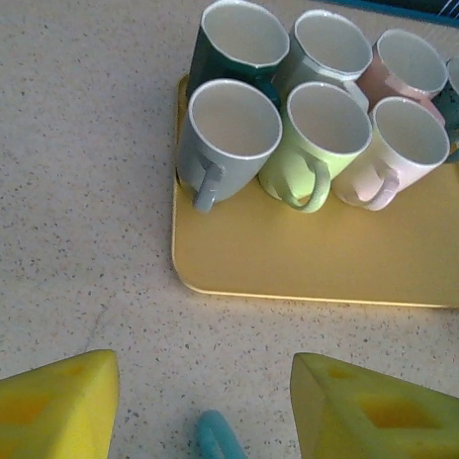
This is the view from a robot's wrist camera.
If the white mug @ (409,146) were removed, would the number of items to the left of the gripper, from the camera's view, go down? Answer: no
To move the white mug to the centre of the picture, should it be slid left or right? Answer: left
